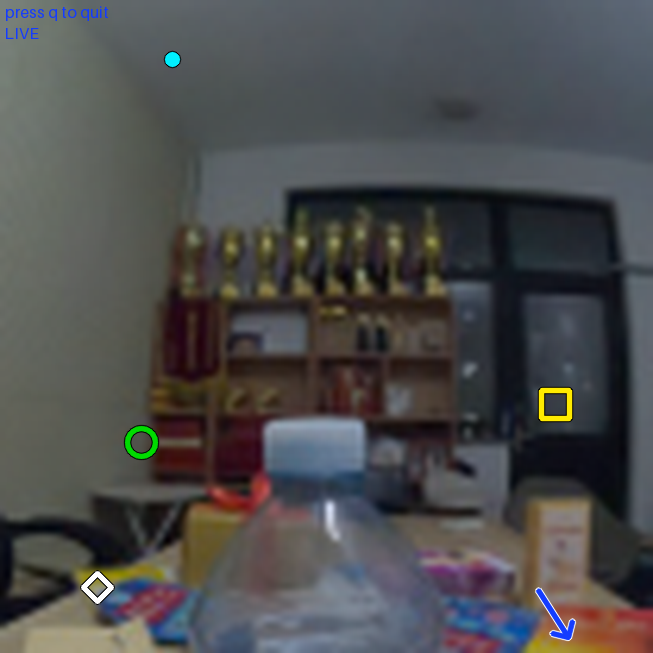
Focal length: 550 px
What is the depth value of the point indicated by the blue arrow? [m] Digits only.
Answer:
0.50
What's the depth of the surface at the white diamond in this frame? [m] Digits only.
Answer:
0.63
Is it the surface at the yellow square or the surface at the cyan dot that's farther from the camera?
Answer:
surface at the yellow square
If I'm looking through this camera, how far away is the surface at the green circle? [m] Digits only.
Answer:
3.17
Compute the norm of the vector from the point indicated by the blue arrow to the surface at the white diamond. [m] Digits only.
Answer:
0.60
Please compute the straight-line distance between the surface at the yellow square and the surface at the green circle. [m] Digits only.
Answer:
2.64
